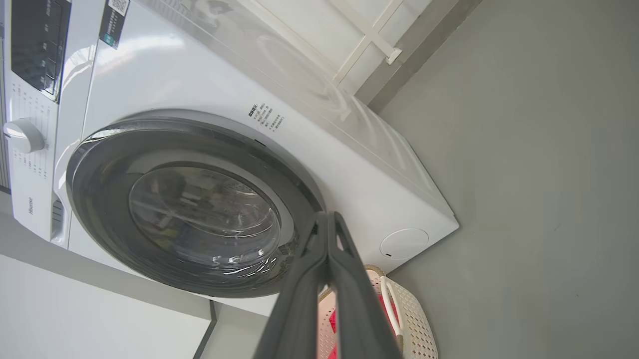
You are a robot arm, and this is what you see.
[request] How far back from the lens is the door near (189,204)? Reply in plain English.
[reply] The camera's distance to the door near (189,204) comes out to 48.1 cm.
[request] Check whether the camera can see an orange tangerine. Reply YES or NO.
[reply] NO.
